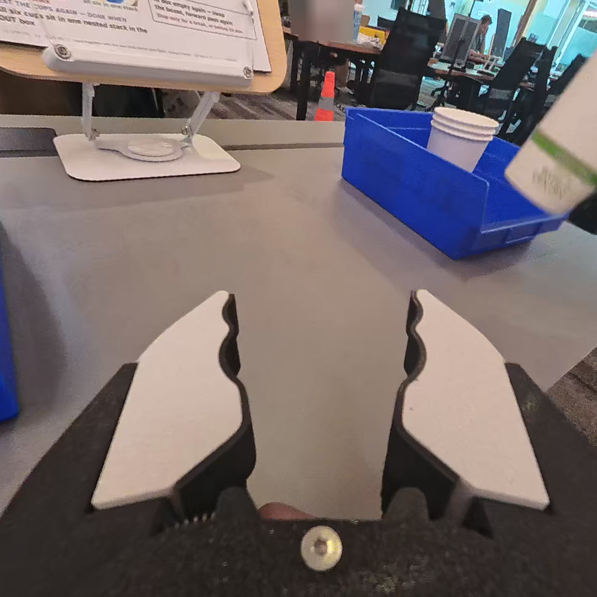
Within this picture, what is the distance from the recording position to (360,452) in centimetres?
20.7

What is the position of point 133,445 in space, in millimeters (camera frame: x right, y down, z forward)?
(-33, 30, 70)

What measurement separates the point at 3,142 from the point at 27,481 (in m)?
0.605

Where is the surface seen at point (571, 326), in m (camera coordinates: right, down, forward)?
(0.295, 0.030, 0.334)

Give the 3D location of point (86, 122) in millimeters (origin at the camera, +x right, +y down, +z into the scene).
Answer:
(-269, -225, 470)

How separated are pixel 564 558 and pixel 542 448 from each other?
0.068 ft

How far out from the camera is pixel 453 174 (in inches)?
14.63

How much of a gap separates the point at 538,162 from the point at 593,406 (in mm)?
1420

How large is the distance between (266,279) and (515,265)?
1.090 ft

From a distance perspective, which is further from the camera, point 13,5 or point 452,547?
point 13,5

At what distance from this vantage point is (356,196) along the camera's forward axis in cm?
52.8

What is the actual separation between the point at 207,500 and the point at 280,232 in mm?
362

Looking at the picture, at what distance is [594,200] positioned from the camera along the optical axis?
1.515m

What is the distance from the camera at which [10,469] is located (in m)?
0.184

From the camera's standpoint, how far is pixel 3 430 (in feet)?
0.654

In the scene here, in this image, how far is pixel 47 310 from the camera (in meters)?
0.273

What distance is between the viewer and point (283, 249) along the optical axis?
381 millimetres

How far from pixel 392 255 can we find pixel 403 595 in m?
0.388

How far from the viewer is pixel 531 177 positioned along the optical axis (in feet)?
0.866
